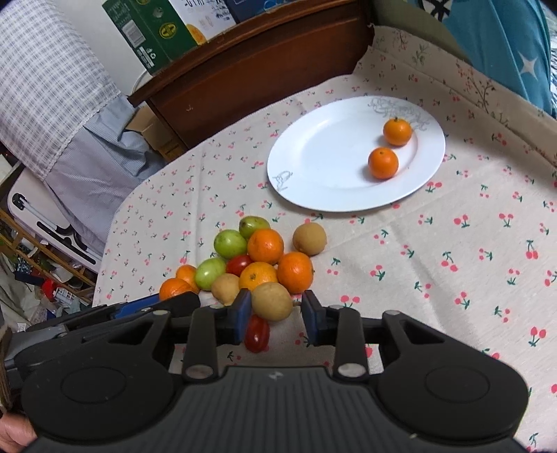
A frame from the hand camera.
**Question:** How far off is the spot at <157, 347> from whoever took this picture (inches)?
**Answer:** 2.6

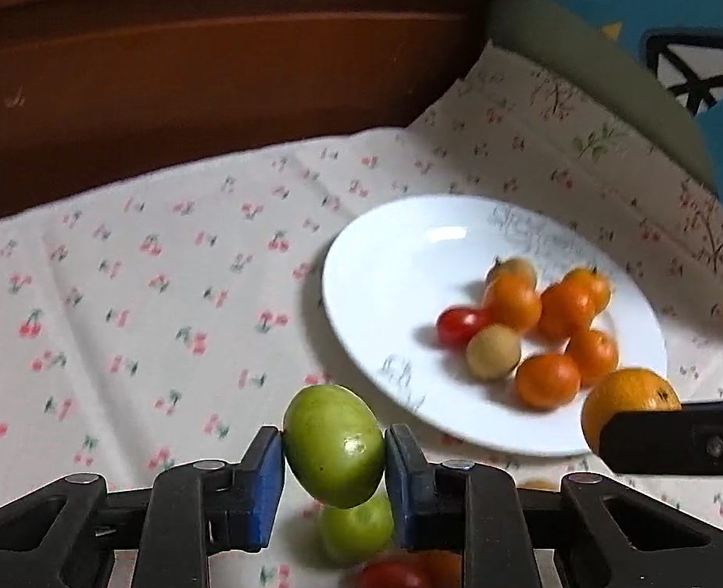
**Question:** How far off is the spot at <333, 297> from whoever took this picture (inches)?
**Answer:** 11.9

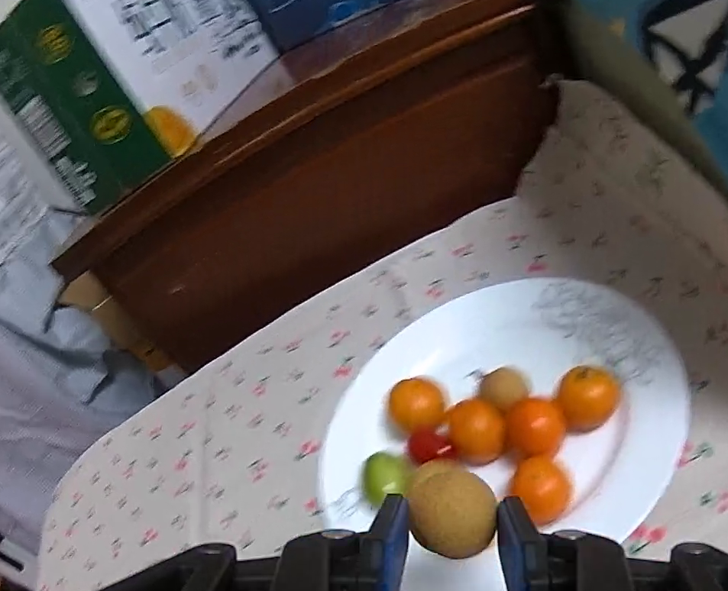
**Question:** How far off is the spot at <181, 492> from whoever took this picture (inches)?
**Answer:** 15.7

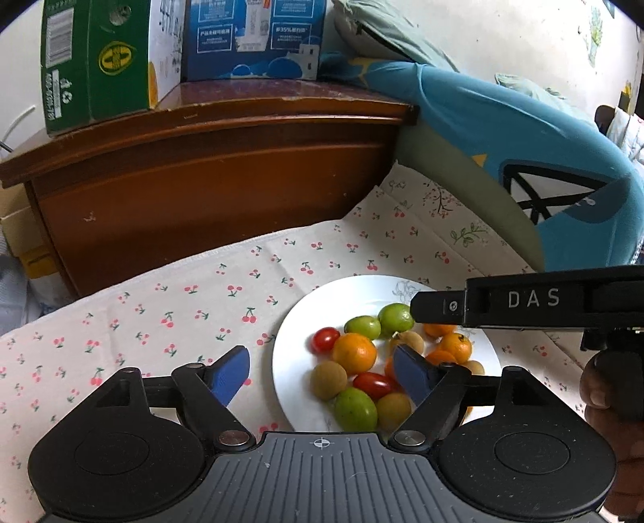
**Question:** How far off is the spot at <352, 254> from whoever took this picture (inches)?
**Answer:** 13.9

